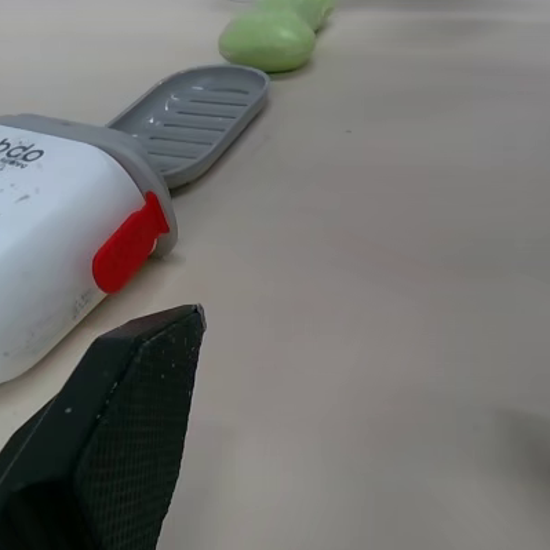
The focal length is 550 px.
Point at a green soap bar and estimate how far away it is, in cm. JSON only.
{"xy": [275, 42], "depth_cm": 25.7}
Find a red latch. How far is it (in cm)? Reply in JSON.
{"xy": [117, 259], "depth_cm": 14.3}
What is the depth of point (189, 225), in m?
0.177
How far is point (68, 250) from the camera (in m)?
0.135
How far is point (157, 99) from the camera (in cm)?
23.8
